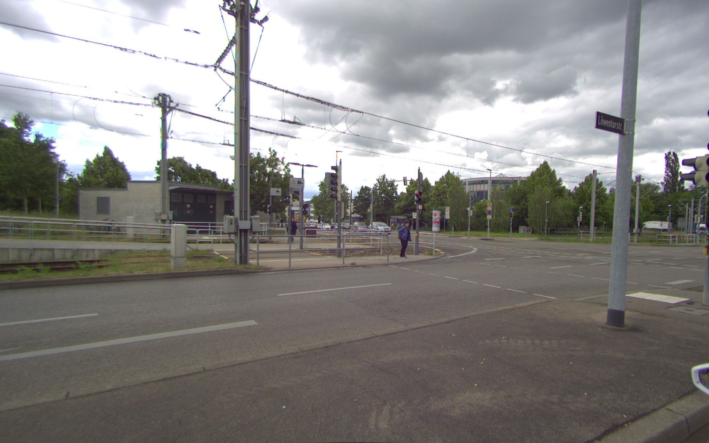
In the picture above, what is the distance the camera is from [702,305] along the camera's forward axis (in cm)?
697

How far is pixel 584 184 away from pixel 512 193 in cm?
1475

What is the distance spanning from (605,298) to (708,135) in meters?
4.50

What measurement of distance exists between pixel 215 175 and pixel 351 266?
55.3m

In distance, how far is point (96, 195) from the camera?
2838cm

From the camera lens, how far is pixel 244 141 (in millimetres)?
11220

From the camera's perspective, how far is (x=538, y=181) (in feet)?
182

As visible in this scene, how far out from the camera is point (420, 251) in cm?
1778

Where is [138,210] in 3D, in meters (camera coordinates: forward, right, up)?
(27.30, -16.43, 0.97)

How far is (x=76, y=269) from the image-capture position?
9159mm

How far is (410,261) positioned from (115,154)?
42.5 meters

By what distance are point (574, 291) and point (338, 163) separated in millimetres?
9727

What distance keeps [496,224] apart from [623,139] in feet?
176

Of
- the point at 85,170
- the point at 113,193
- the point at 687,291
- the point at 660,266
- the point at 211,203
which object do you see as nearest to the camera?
the point at 687,291

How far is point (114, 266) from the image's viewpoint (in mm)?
9690

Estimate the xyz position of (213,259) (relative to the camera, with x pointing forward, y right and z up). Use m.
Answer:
(12.40, -4.88, -1.15)

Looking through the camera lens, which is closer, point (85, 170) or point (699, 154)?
point (699, 154)

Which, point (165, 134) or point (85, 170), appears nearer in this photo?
point (165, 134)

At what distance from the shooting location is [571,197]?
69.6 meters

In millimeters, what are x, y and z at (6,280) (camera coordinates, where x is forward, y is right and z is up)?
(7492, -7233, -1102)

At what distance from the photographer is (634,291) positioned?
7.96 metres

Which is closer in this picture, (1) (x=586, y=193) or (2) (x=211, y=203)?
(2) (x=211, y=203)

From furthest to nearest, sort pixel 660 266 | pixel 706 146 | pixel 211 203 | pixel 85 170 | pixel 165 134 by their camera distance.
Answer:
pixel 85 170
pixel 211 203
pixel 165 134
pixel 660 266
pixel 706 146
